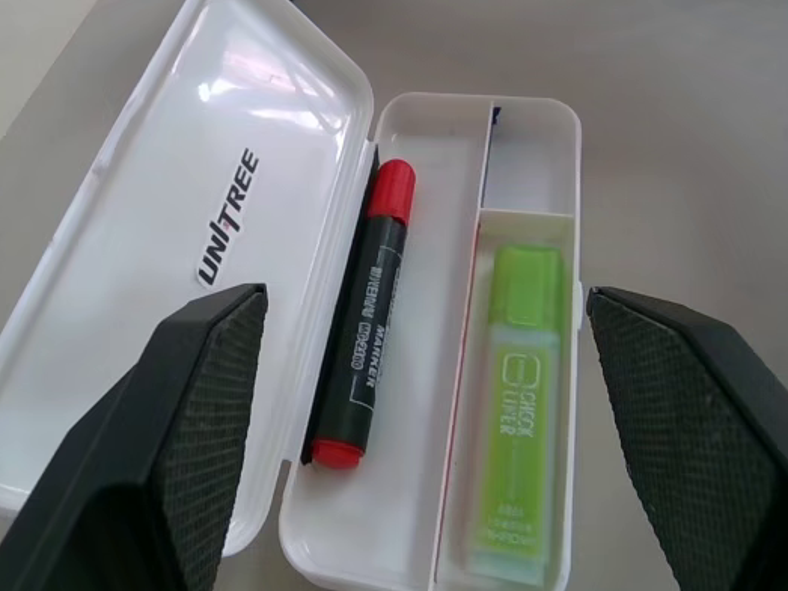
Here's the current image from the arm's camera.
- Please, the length of the green highlighter? Reply in plain English.
- The span of the green highlighter along its longest direction is 11.2 centimetres.
- Check whether the green highlighter measures more than 5 centimetres from side to side. (Y/N)
- N.
- So how far is the green highlighter located at (510, 531) from the red marker located at (339, 440)? Reply in plain English.
- Taking depth into account, the green highlighter located at (510, 531) and the red marker located at (339, 440) are 5.8 centimetres apart.
